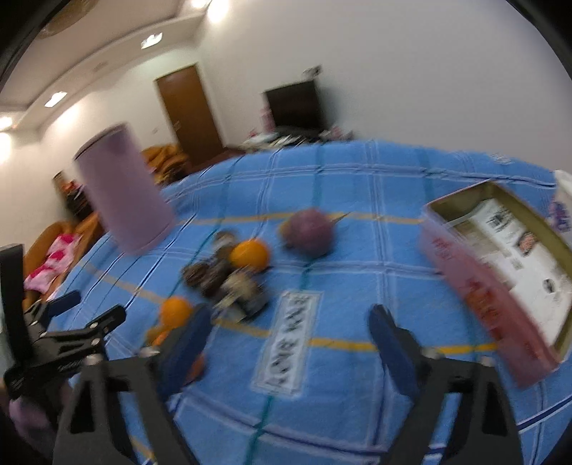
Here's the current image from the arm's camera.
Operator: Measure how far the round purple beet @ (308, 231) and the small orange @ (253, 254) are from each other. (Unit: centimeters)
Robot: 6.2 cm
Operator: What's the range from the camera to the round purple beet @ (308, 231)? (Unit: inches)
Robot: 8.3 in
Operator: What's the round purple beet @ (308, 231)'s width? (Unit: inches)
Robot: 2.0 in
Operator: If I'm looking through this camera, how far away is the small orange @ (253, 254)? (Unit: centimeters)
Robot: 22.5 cm
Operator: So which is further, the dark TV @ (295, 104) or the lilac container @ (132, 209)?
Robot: the dark TV
